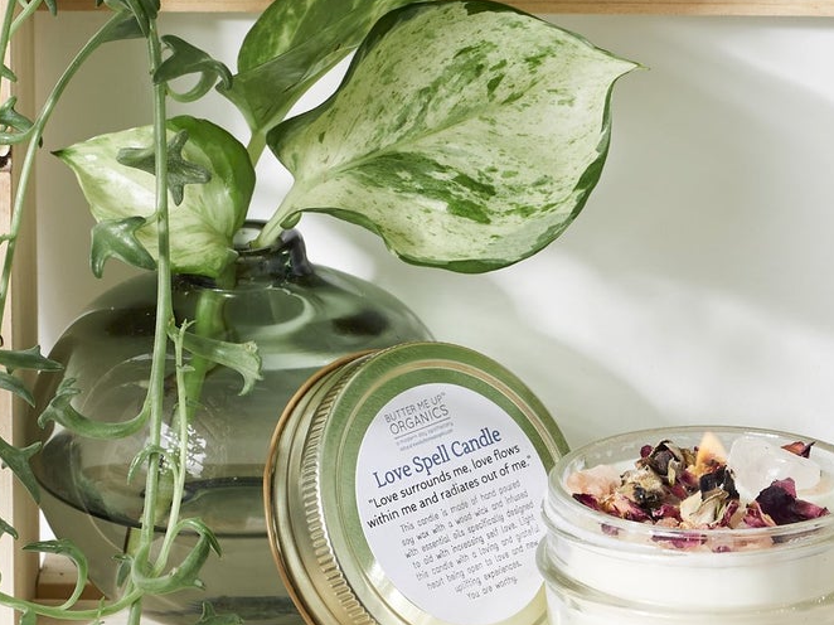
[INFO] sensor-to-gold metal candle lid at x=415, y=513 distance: 75.6 cm
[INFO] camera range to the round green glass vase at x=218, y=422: 76.6 cm
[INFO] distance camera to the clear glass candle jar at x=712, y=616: 72.0 cm
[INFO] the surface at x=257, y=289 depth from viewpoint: 77.3 cm
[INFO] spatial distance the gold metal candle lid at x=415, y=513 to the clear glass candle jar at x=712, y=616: 7.6 cm
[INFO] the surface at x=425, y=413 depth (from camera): 76.3 cm
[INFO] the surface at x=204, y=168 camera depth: 75.1 cm
